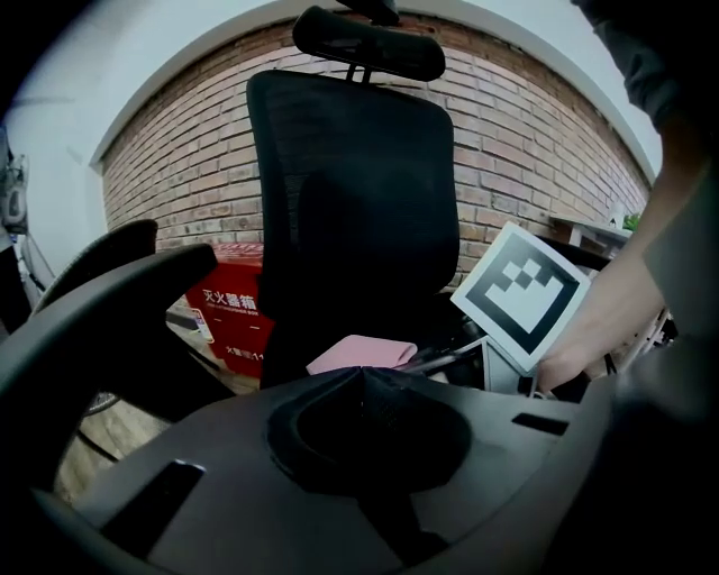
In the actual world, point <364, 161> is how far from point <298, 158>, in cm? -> Point <364, 161> and point <298, 158> sit about 13.6 cm from each other.
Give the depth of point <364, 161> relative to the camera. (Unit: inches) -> The camera sees point <364, 161> at a depth of 12.4 in.
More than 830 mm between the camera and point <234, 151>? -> nope
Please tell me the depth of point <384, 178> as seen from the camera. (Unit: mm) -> From the viewpoint of this photo, point <384, 178> is 332 mm away.
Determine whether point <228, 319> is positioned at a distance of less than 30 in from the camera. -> yep
